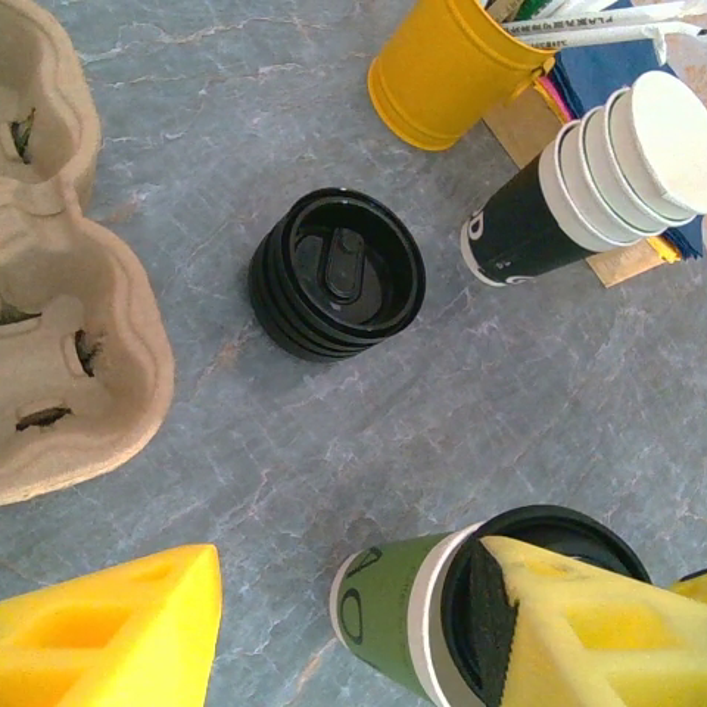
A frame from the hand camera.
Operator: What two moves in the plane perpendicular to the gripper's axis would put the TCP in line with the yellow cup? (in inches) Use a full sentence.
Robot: The alignment correction needed for the yellow cup in the gripper's own frame is 2.7 inches right and 3.2 inches up.
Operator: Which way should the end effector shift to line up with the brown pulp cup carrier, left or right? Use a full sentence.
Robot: With the gripper as reference, the brown pulp cup carrier sits to the left.
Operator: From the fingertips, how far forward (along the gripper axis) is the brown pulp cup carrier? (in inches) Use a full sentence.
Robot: The axial distance from the jaws to the brown pulp cup carrier is 6.1 inches.
